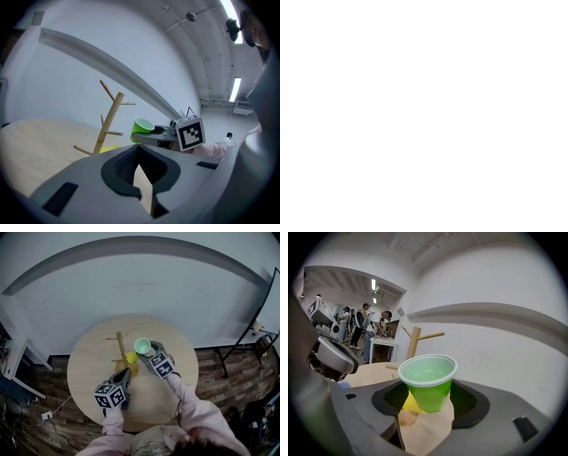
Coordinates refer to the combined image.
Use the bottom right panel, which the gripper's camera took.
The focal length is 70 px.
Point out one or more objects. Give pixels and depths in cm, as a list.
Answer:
- green cup [427, 378]: 11.1 cm

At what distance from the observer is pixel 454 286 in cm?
60.1

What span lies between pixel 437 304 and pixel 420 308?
1.304 feet

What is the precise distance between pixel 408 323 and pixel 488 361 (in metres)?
1.669

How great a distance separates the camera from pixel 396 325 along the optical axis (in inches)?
103.39

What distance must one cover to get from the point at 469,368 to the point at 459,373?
0.119m

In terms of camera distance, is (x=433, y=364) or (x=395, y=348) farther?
(x=395, y=348)

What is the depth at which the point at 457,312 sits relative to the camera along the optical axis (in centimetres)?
72.0

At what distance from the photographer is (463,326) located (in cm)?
65.4

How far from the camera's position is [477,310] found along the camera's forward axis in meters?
0.525

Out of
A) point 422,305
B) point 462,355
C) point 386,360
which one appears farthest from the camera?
point 386,360

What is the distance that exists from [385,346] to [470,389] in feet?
11.579

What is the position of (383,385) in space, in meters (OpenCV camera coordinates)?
(-0.056, 0.051, 0.067)

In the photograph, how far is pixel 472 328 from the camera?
58.4 cm

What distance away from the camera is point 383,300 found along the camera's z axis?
12.002ft

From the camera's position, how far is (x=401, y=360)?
1630 millimetres

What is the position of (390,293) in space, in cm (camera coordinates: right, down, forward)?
(-199.2, -267.7, 263.3)

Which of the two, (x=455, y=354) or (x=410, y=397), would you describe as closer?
(x=410, y=397)
